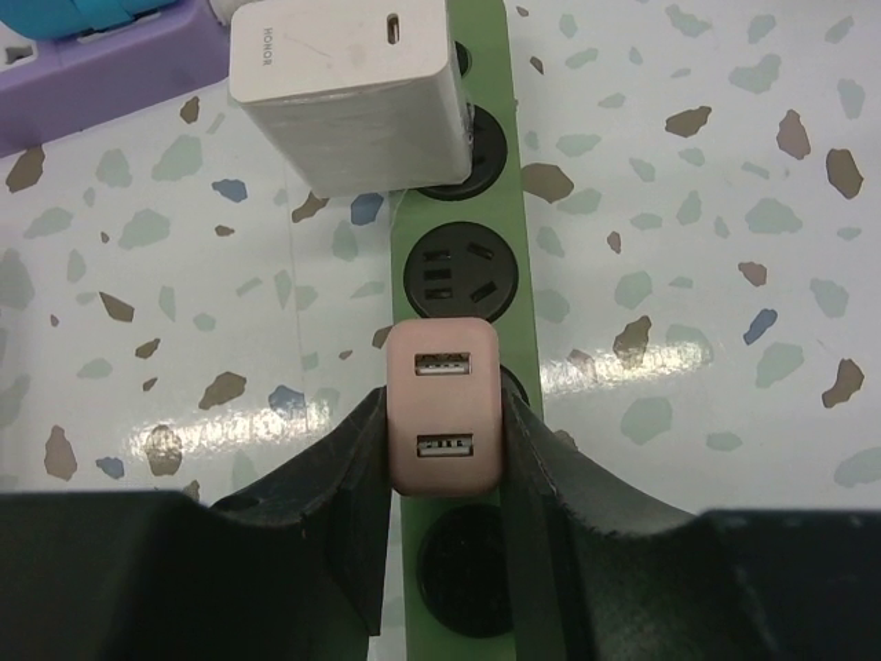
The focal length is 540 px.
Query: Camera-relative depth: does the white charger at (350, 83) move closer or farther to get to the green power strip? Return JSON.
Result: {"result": "farther"}
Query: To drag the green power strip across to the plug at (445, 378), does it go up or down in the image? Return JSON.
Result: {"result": "down"}
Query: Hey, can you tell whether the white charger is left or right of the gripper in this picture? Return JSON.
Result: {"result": "left"}
